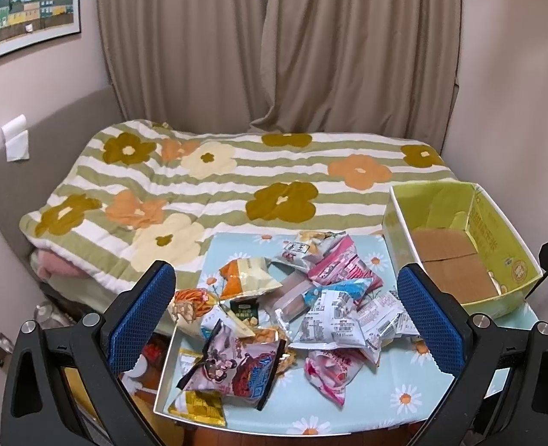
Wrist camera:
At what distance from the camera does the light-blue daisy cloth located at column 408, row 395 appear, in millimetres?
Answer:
314
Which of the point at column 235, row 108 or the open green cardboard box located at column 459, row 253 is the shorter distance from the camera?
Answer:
open green cardboard box located at column 459, row 253
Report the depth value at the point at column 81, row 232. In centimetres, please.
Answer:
73.2
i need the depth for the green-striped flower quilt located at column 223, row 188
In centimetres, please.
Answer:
107.8
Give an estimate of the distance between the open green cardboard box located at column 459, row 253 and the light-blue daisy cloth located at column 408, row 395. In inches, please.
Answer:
14.1
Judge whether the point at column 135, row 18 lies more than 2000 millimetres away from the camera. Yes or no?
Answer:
No
